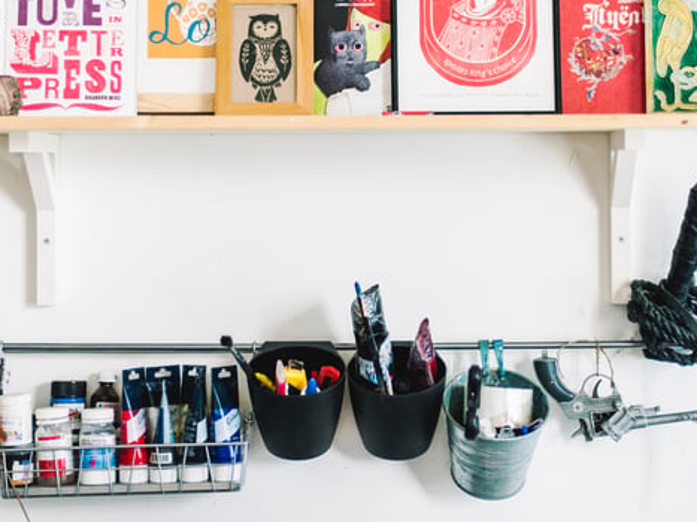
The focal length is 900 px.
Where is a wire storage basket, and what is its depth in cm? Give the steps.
Position in the image: (123, 478)
Opposite edges: (0, 478), (245, 463)
Span in the image = √((245 − 0)² + (478 − 463)²) = 245 px
Real span ≈ 29.9 cm
Distance from the camera = focal length × real span ÷ span in the image = 900 × 29.9 ÷ 245 = 109.8 cm
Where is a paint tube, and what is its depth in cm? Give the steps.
Position in the image: (226, 424)
Opposite edges: (224, 367), (226, 480)
Span in the image = √((226 − 224)² + (480 − 367)²) = 113 px
Real span ≈ 13.9 cm
Distance from the camera = focal length × real span ÷ span in the image = 900 × 13.9 ÷ 113 = 110.7 cm
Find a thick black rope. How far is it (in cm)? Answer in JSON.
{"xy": [688, 303], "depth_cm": 111.9}
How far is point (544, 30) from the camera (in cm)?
112.8
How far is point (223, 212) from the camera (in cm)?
116.9
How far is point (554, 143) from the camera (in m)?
1.16
